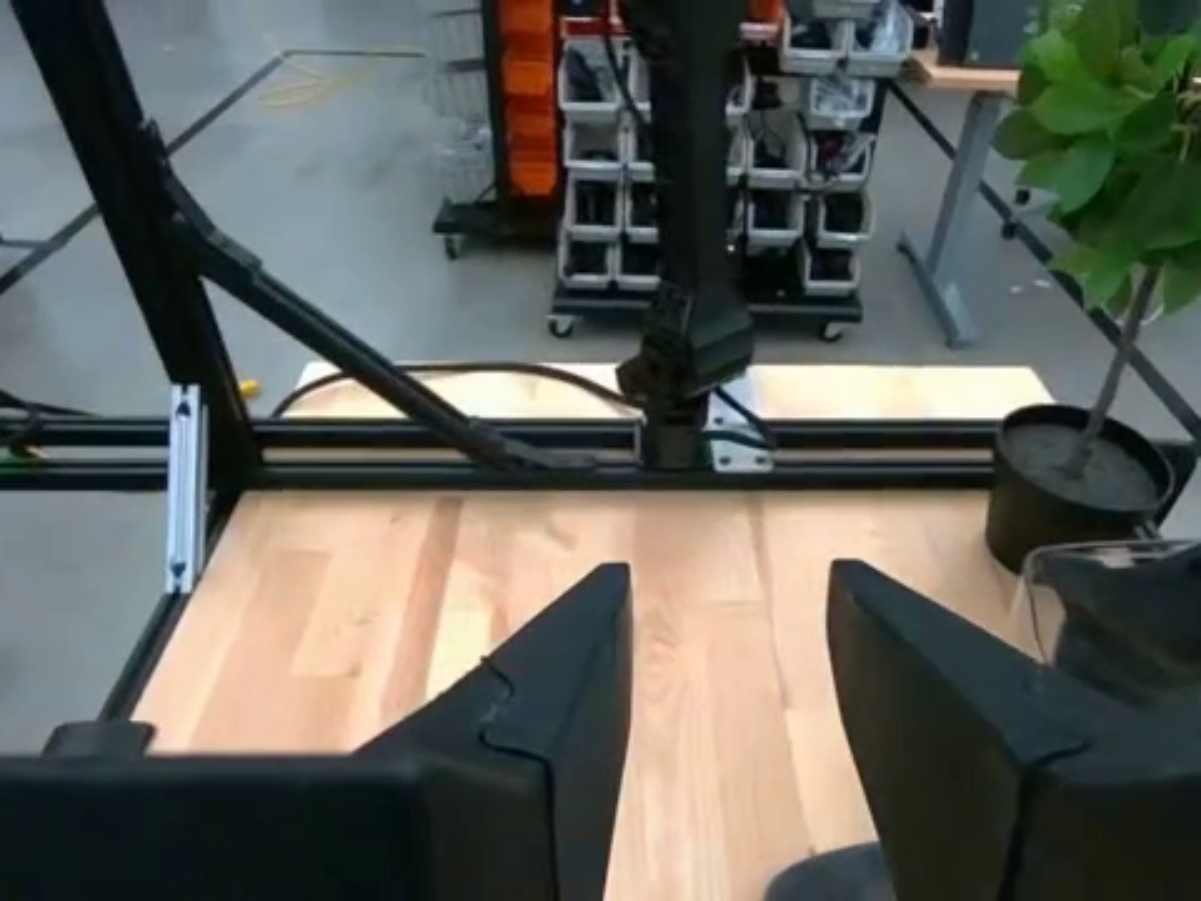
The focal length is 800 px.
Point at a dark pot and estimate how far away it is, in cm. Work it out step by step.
Location: (1067, 489)
Opposite edges: (991, 498), (1156, 448)
Size in pixels = √((1156 − 991)² + (498 − 448)²) = 172 px
Physical size ≈ 12.7 cm
Depth = focal length × physical size ÷ size in pixels = 800 × 12.7 ÷ 172 = 59.1 cm
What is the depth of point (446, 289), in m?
2.65
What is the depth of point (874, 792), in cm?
8.8
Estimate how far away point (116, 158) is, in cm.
48.7
